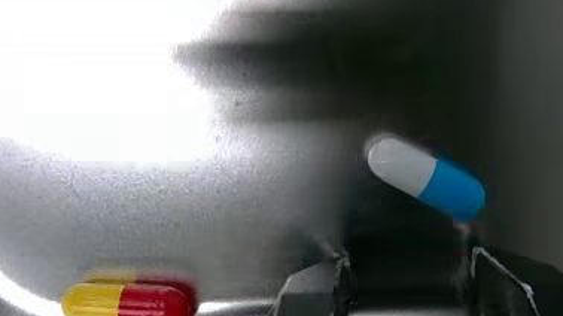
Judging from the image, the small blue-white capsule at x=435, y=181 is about 2.1 cm long.
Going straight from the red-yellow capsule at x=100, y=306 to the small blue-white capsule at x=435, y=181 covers 6.0 cm.
